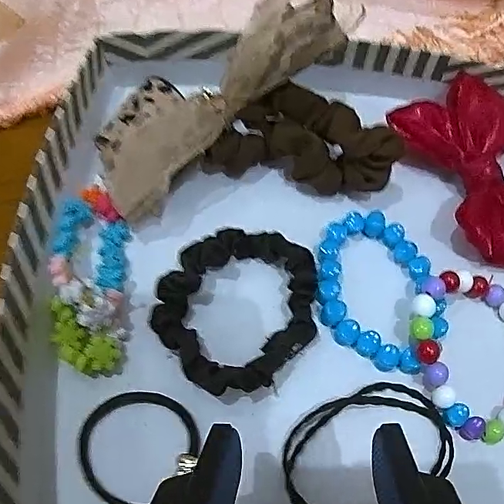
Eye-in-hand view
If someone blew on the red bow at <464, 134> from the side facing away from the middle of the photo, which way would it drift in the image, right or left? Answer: Left
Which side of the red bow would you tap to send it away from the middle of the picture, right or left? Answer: Left
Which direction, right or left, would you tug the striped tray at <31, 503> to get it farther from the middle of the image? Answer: Left
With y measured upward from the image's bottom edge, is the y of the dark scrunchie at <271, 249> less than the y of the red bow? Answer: Yes
